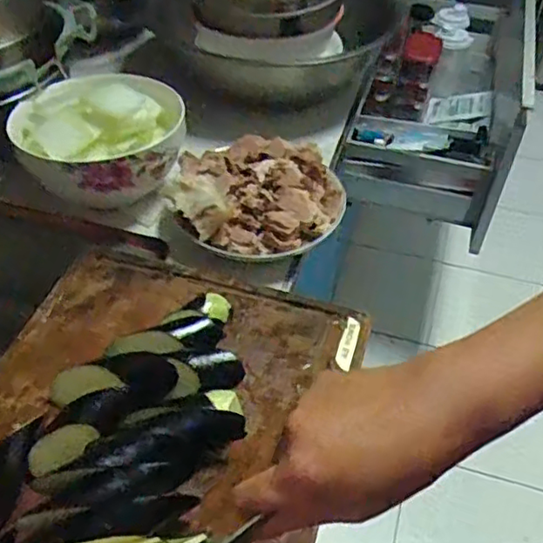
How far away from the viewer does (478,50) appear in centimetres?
166.1

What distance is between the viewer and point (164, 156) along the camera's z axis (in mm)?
618

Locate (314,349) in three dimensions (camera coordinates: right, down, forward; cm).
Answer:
(3.6, 6.5, 51.6)

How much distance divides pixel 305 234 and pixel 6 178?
34.8cm

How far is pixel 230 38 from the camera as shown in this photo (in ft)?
2.59

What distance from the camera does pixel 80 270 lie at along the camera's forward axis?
0.57 metres

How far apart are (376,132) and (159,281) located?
86.9 centimetres

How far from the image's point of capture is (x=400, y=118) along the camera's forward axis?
55.35 inches

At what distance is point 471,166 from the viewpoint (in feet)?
3.70

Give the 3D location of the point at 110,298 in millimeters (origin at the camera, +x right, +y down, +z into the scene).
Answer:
(-144, 24, 551)

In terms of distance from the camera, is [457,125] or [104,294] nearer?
[104,294]

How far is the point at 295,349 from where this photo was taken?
0.51 meters

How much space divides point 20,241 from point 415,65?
0.99 m

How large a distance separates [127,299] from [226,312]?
102mm

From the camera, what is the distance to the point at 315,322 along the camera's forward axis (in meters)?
0.53

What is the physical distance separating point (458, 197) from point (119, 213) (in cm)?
73.7

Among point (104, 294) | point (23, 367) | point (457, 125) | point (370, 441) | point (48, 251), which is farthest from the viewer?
point (457, 125)

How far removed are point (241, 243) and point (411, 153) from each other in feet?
2.12

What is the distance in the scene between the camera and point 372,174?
1.19m

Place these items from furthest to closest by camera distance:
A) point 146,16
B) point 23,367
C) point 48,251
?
point 146,16 > point 48,251 > point 23,367

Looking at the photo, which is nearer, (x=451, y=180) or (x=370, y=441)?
(x=370, y=441)

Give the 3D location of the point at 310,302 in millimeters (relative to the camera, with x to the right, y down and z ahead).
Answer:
(35, 28, 546)

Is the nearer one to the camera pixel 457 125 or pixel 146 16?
pixel 146 16
